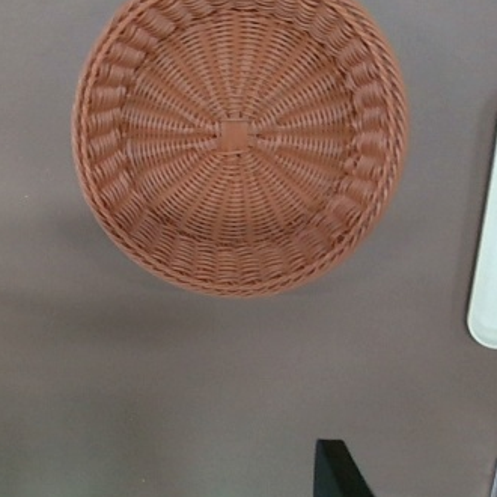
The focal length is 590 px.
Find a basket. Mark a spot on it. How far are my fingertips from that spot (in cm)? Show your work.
Where the fingertips would meet: at (147, 448), depth ~ 16.3 cm
Basket: at (241, 109), depth ~ 54.1 cm
Forward = object depth - fingertip depth = 54.1 - 16.3 = 37.8 cm
Right of the fingertips ~ 5.9 cm
Down from the fingertips ~ -19.3 cm
Distance = sqrt(forward**2 + right**2 + down**2) = sqrt(37.8**2 + 5.9**2 + (-19.3)**2) = 42.9 cm
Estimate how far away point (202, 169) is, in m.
0.563
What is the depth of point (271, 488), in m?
0.681
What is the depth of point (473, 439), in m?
0.642
